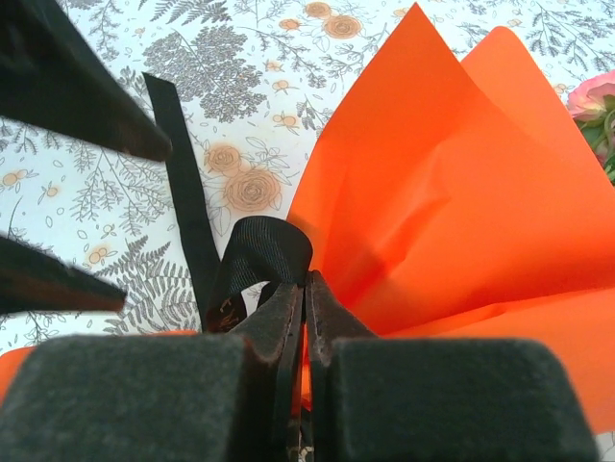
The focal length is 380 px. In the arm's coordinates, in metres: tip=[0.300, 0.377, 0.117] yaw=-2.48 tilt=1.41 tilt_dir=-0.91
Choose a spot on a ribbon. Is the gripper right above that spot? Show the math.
Ribbon: at (185, 183)
Where the gripper would land: (305, 278)
Error right in the picture ≈ -0.102 m
Error up in the picture ≈ 0.128 m
Picture right, in the arm's axes = (cos(yaw), sin(yaw)) = (cos(-2.48), sin(-2.48)) = (-0.789, -0.614)
Picture up, in the arm's axes = (-sin(yaw), cos(yaw)) = (0.614, -0.789)
Move = error right * picture right + error up * picture up = -0.102 * (-0.789, -0.614) + 0.128 * (0.614, -0.789) = (0.159, -0.038) m
Target = tip + move = (0.300, 0.377) + (0.159, -0.038) = (0.459, 0.339) m
Length of the move = sqrt(0.159^2 + (-0.038)^2) = 0.163 m
Lined up (within 0.02 m)? 0.163 >= 0.02, so no
